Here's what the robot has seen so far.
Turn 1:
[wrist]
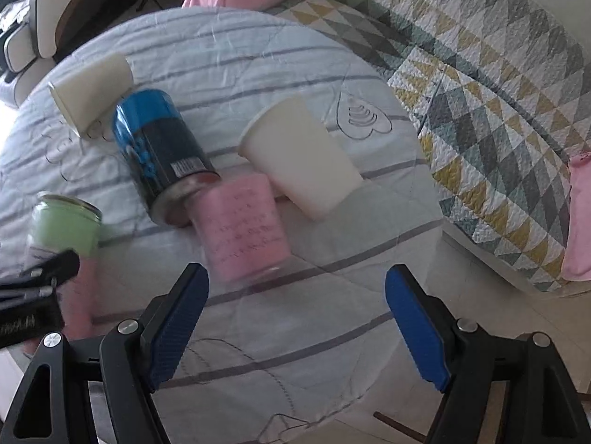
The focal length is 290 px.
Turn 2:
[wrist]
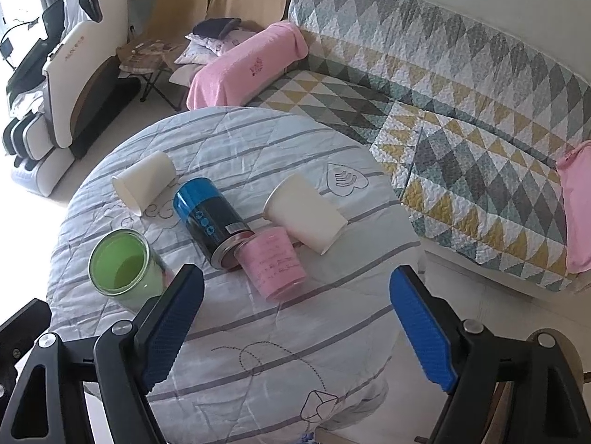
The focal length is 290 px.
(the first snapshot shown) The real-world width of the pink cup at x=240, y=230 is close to 6.0cm.
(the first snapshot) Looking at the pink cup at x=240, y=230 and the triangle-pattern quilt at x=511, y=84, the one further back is the triangle-pattern quilt.
